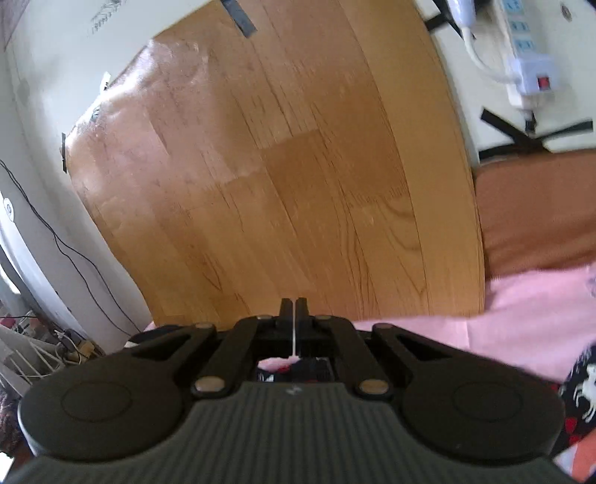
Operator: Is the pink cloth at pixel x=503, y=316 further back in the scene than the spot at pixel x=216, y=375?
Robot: yes
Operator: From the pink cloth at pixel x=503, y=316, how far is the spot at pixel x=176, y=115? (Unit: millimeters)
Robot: about 544 mm
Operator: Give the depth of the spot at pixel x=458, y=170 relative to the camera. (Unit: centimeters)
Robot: about 27.8 cm
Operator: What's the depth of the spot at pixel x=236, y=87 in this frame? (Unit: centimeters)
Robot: about 30.0 cm
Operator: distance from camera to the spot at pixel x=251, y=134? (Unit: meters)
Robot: about 0.331 m
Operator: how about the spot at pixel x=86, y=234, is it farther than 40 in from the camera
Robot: no
